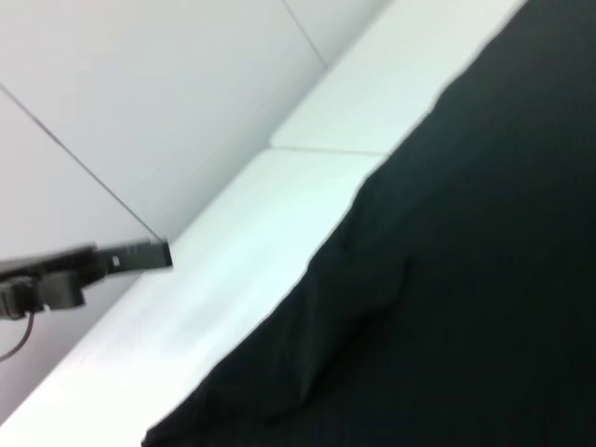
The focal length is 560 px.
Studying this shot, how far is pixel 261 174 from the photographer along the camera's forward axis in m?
0.769

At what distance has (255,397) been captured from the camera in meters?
0.459

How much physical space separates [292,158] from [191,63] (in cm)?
22.5

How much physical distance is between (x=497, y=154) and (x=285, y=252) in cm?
23.0

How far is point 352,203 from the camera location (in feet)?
1.885

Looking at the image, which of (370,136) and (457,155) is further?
(370,136)

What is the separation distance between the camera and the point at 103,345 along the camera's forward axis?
0.684 meters

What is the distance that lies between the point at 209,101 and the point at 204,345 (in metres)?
0.426

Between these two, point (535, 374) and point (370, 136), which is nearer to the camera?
point (535, 374)

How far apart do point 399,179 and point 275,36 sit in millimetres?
435

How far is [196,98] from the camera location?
84.1 centimetres

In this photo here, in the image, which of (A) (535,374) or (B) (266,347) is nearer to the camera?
(A) (535,374)

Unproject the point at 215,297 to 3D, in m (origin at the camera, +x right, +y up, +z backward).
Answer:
(-0.095, -0.078, -0.610)

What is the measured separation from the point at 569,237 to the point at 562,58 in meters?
0.234

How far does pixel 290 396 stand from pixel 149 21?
0.573 metres

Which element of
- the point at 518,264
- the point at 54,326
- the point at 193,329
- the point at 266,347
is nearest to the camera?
the point at 518,264

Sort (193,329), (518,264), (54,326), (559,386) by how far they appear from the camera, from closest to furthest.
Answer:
1. (559,386)
2. (518,264)
3. (193,329)
4. (54,326)

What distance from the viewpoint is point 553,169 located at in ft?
1.446

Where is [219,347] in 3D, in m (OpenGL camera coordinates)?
(-0.080, -0.117, -0.541)

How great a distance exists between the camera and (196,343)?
56.8 centimetres

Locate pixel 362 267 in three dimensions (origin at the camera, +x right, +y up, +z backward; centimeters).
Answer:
(5.1, -3.7, -48.7)

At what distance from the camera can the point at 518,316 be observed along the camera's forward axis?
1.194 ft

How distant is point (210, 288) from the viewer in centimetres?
63.2
